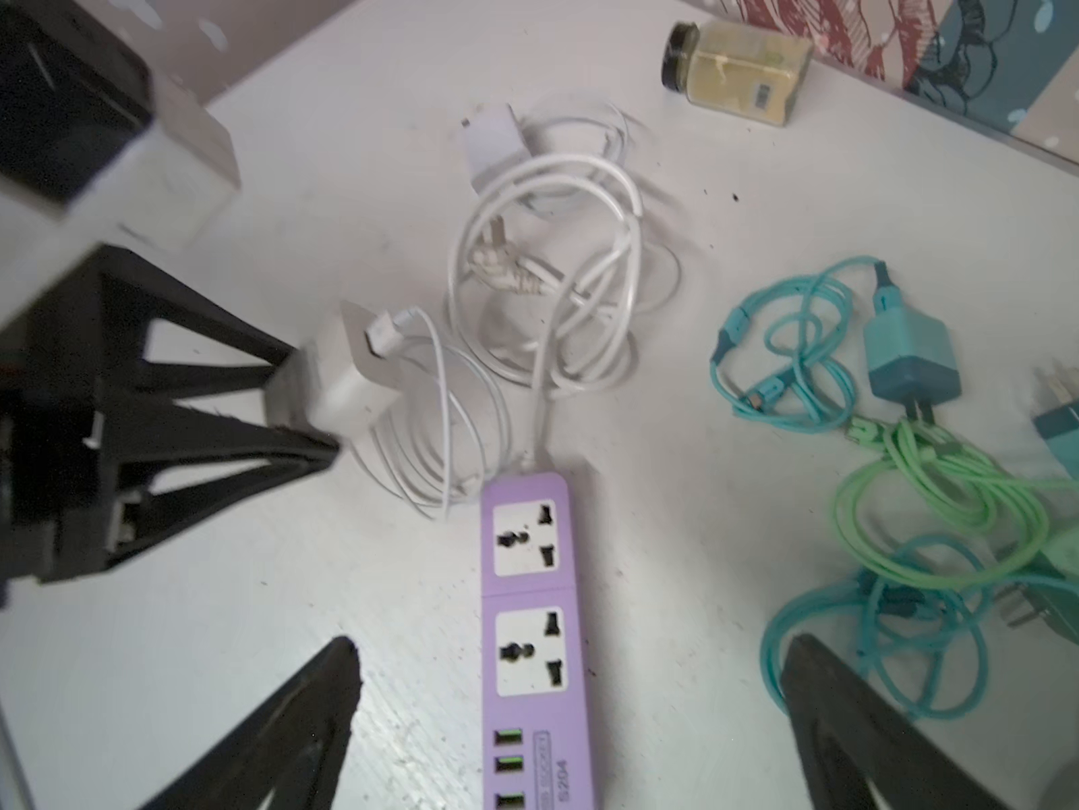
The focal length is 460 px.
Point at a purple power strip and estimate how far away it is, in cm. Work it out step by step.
Position in the image: (531, 592)
Edges: (482, 641), (585, 640)
Size in pixels = √((585 − 482)² + (641 − 640)²) = 103 px
True size ≈ 5.0 cm
Distance from the camera = focal length × true size / size in pixels = 460 × 5.0 / 103 = 22.3 cm
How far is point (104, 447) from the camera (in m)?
0.125
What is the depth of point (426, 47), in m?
0.448
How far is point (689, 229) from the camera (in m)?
0.336
